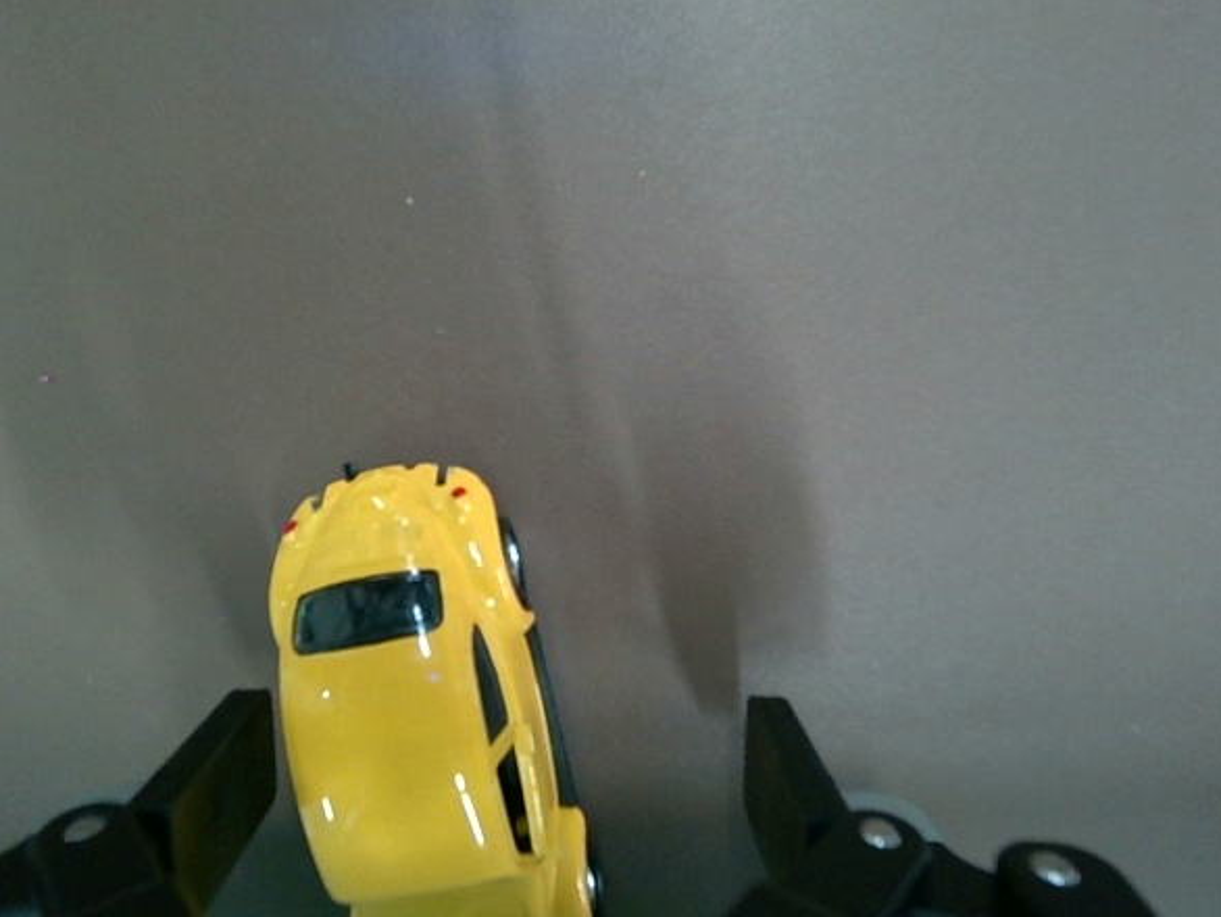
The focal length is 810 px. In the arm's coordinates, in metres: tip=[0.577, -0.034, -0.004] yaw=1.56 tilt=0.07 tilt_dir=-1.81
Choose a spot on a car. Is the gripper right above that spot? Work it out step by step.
Car: pixel (415, 699)
Where the gripper would land: (516, 713)
Error right in the image ≈ -0.010 m
Error up in the image ≈ 0.021 m
Image right, in the arm's axes = (cos(yaw), sin(yaw)) = (cos(1.56), sin(1.56)) = (0.011, 1.000)
Image up, in the arm's axes = (-sin(yaw), cos(yaw)) = (-1.000, 0.011)
Move = error right * image right + error up * image up = -0.010 * (0.011, 1.000) + 0.021 * (-1.000, 0.011) = (-0.021, -0.010) m
New position = tip + move = (0.577, -0.034) + (-0.021, -0.010) = (0.556, -0.044) m
Length of the move = sqrt((-0.021)^2 + (-0.010)^2) = 0.023 m
Lined up (within 0.02 m)? 0.023 >= 0.02, so no
